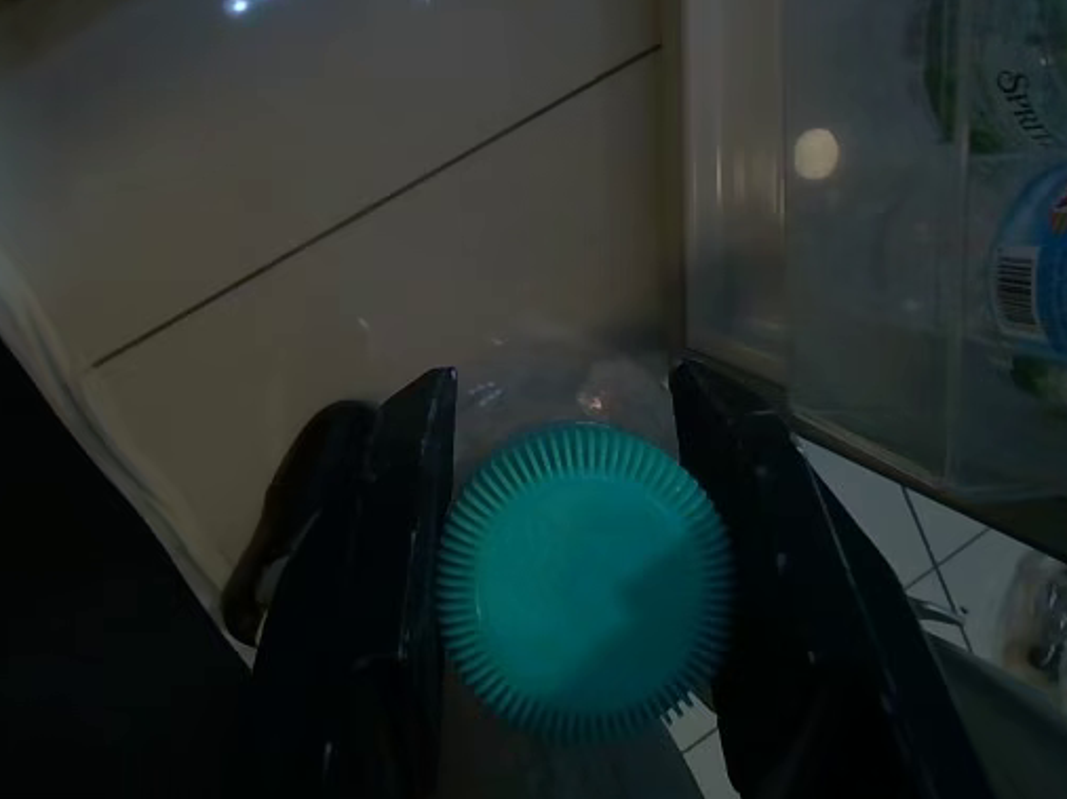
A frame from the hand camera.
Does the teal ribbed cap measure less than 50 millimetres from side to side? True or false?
true
